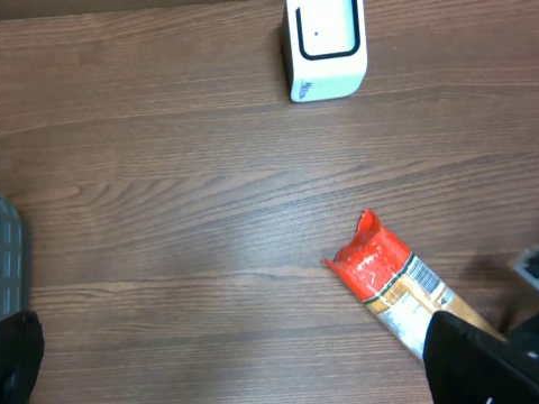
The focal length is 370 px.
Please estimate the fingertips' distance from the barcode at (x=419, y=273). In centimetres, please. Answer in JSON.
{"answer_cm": 38.5}
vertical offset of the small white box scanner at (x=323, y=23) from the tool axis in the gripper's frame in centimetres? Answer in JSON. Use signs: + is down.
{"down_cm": -7.5}
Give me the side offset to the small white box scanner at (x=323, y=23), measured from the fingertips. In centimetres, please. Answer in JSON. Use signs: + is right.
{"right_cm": 11.1}
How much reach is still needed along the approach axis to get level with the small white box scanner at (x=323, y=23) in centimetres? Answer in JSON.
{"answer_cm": 40.5}
